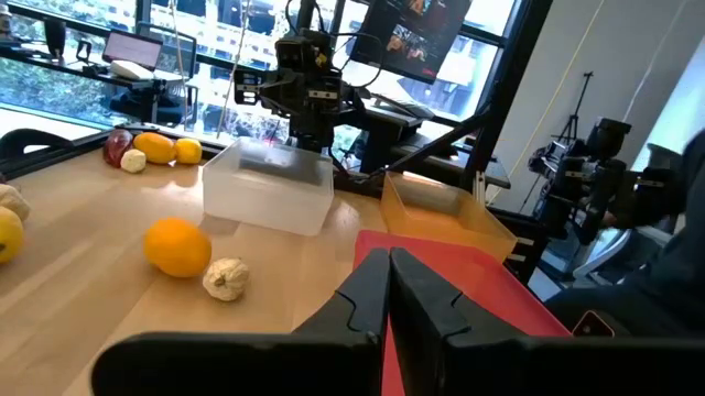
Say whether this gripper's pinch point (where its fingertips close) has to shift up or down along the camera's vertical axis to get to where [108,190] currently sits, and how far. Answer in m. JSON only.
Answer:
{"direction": "up", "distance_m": 0.034}

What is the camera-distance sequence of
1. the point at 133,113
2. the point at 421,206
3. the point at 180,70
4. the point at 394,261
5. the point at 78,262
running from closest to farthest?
the point at 394,261 → the point at 78,262 → the point at 421,206 → the point at 133,113 → the point at 180,70

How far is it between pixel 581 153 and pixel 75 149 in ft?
3.038

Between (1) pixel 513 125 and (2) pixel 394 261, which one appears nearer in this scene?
(2) pixel 394 261

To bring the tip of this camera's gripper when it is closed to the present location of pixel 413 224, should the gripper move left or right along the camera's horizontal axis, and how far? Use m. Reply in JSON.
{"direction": "right", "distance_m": 0.075}

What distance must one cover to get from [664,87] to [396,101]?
292.3cm

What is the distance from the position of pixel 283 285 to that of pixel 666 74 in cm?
368.7

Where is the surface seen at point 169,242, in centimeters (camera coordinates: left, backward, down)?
(17.7, -33.8, 3.9)

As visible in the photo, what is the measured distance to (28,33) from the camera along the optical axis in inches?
71.75

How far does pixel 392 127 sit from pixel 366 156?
0.117 m

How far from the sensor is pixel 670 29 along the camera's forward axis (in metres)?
2.753

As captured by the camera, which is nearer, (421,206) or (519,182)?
(421,206)

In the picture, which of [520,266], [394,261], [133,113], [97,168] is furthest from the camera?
[133,113]

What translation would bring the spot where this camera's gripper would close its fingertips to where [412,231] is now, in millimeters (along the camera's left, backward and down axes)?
(-74, -421, 25)

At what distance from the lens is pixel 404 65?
47.44 inches

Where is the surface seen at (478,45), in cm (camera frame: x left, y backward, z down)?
(-113.3, -327.4, -144.1)

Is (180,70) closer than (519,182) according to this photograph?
Yes

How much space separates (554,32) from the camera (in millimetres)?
2886

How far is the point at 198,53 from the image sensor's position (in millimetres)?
2932

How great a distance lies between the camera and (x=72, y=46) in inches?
72.04

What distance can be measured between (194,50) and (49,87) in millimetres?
1190

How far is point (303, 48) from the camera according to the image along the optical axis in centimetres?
55.2

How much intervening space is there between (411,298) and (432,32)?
1.318 metres

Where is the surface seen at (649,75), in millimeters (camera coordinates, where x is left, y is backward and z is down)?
(-2358, -2837, -1016)

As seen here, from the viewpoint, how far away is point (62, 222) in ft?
1.304

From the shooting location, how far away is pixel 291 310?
1.189 ft

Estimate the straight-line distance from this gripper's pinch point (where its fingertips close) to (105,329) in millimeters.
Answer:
285
